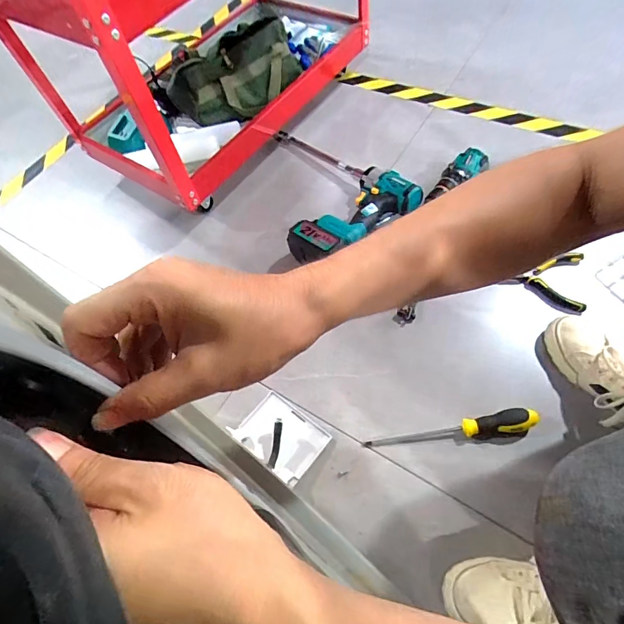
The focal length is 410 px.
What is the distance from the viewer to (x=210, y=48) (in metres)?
0.703

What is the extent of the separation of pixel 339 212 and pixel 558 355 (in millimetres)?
451

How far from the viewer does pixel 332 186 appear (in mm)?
786

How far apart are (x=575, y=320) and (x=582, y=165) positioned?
403mm

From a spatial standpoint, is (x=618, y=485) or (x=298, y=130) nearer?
(x=618, y=485)

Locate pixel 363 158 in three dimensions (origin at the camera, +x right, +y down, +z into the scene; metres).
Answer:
(0.109, -0.323, 0.853)

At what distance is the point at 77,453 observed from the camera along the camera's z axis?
0.558ft

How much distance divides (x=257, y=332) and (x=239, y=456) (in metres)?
0.200

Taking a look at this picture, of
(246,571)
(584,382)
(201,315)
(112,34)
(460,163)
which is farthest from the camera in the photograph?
(460,163)

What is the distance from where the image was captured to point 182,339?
19.0cm

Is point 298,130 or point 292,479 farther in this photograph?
point 298,130

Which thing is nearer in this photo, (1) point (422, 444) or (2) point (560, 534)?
(2) point (560, 534)

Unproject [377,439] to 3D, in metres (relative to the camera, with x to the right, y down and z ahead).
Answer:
(0.093, 0.182, 0.577)

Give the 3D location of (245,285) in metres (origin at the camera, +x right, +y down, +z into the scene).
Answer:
(-0.032, -0.013, 0.194)

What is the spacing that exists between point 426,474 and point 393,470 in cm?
4.4

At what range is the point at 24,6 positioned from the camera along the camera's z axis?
19.82 inches

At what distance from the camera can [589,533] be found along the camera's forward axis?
184mm

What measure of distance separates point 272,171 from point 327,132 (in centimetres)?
13.3

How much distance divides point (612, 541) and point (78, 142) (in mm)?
936

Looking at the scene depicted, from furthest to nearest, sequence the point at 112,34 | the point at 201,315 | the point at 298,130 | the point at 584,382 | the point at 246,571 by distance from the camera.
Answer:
the point at 298,130 > the point at 584,382 > the point at 112,34 > the point at 201,315 > the point at 246,571

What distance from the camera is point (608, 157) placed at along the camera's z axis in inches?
10.11

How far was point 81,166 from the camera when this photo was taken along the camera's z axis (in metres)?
0.813

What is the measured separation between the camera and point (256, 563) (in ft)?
0.515
